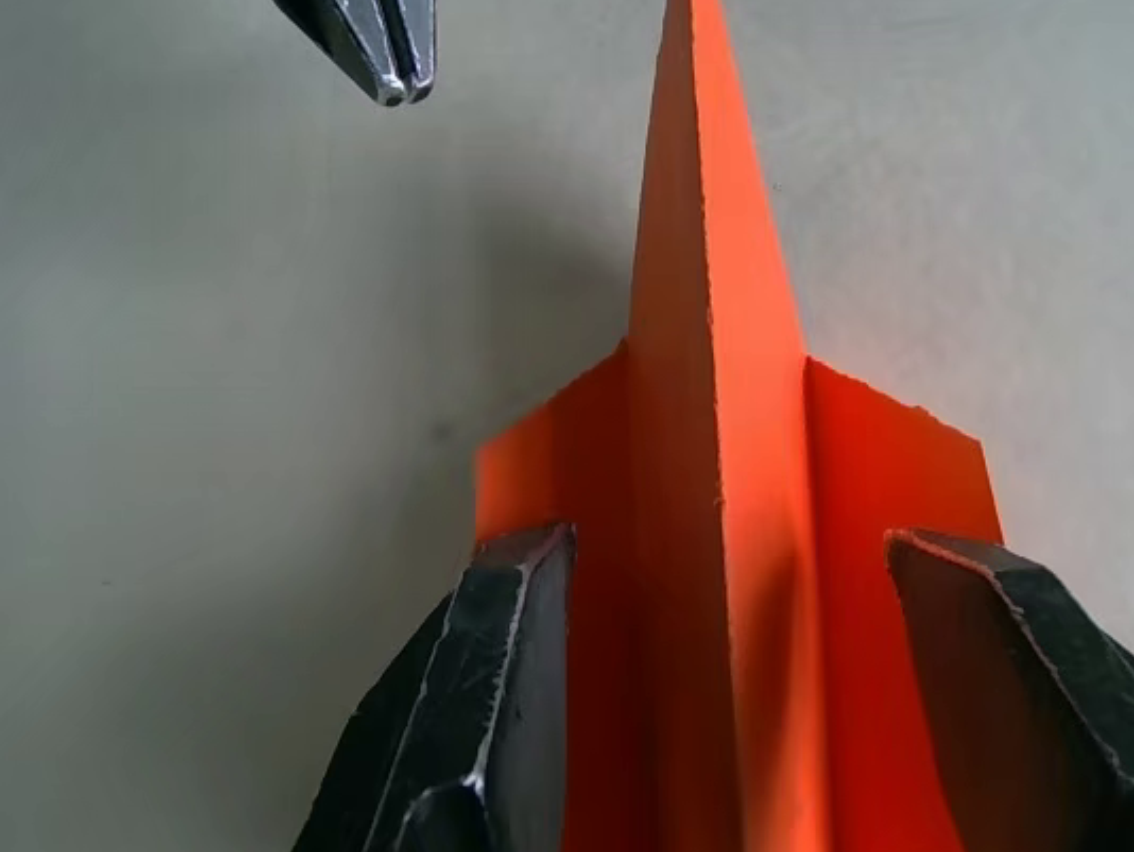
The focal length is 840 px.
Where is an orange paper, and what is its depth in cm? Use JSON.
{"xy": [752, 782], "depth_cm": 7.9}
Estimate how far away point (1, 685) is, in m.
0.116
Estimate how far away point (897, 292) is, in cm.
13.9
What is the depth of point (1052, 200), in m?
0.144
